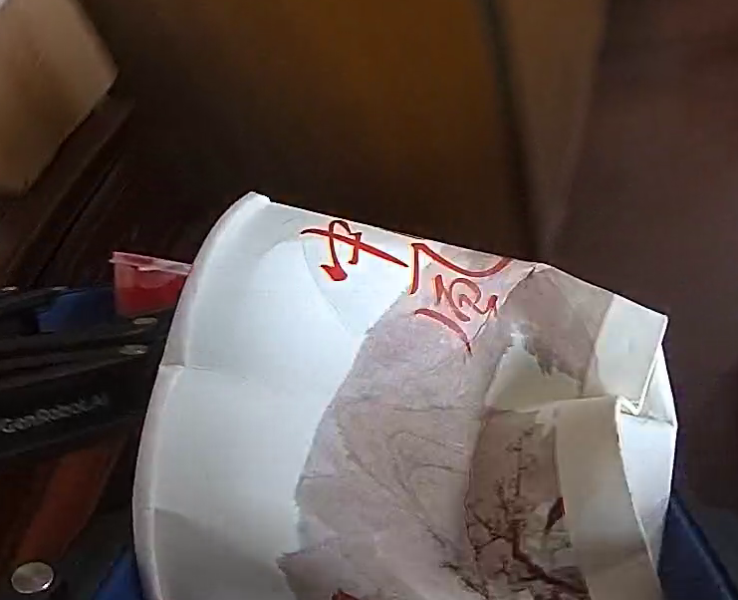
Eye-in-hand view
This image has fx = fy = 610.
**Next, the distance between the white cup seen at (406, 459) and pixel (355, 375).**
1.6 centimeters

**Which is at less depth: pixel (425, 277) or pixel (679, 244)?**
Pixel (425, 277)

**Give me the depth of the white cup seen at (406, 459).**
9.8 centimeters

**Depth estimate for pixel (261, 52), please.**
60.5 centimeters

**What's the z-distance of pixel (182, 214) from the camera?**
78.0 centimeters

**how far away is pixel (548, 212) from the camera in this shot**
76.9 centimeters

